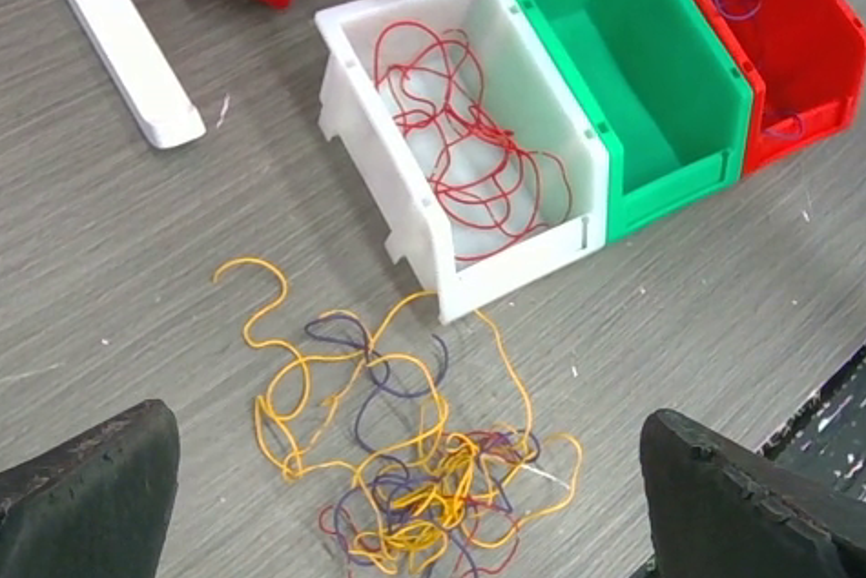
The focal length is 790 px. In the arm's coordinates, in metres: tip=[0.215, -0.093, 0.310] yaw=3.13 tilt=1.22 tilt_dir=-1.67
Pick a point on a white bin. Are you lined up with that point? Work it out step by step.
White bin: at (465, 0)
Where the gripper would land if it went straight down: (284, 533)
Offset right in the picture ≈ 0.086 m
Offset up in the picture ≈ 0.311 m
Picture right, in the arm's axes = (cos(yaw), sin(yaw)) = (cos(3.13), sin(3.13)) = (-1.000, 0.012)
Picture up, in the arm's axes = (-sin(yaw), cos(yaw)) = (-0.012, -1.000)
Move = offset right × picture right + offset up × picture up = 0.086 × (-1.000, 0.012) + 0.311 × (-0.012, -1.000) = (-0.090, -0.310) m
Target = tip + move = (0.215, -0.093) + (-0.090, -0.310) = (0.125, -0.403) m
Length of the move = √((-0.090)² + (-0.310)²) = 0.323 m
Lined up (within 0.02 m)? 0.323 ≥ 0.02, so no
